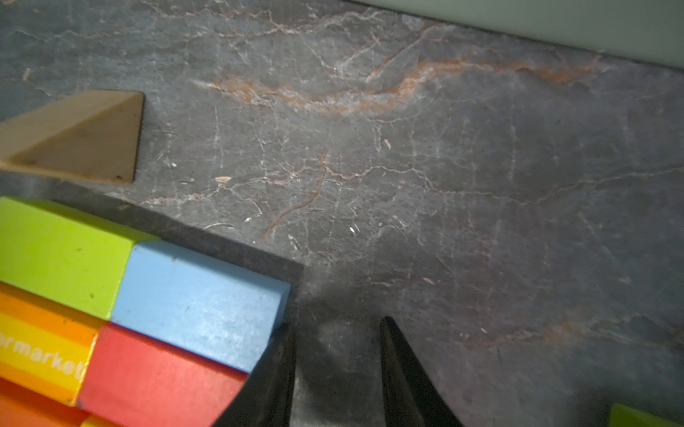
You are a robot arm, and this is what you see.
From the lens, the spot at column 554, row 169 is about 3.9 inches away.
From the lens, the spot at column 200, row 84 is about 4.3 inches away.
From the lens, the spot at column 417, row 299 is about 3.8 inches away.
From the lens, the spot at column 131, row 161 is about 4.1 inches away.
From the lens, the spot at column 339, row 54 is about 4.2 inches away.
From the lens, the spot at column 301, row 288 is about 3.9 inches away.
